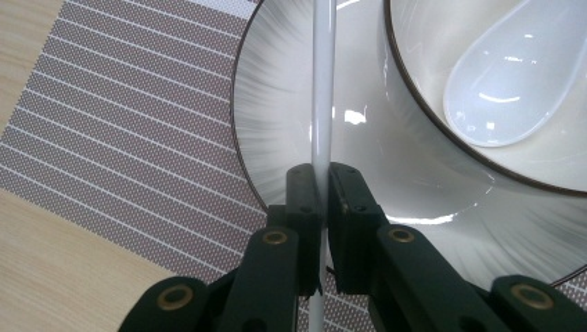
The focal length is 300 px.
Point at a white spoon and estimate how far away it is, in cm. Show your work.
Position in the image: (517, 68)
Endpoints: (485, 31), (558, 104)
Size in pixels = √((558 - 485)² + (104 - 31)²) = 103 px
Actual size ≈ 4.1 cm
Distance from the camera = focal length × actual size / size in pixels = 300 × 4.1 / 103 = 11.9 cm
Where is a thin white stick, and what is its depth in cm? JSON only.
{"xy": [319, 136], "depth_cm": 9.3}
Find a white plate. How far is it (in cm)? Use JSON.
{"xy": [506, 228], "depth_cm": 13.8}
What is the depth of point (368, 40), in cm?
16.1
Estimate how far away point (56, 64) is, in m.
0.192
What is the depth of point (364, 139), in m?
0.157
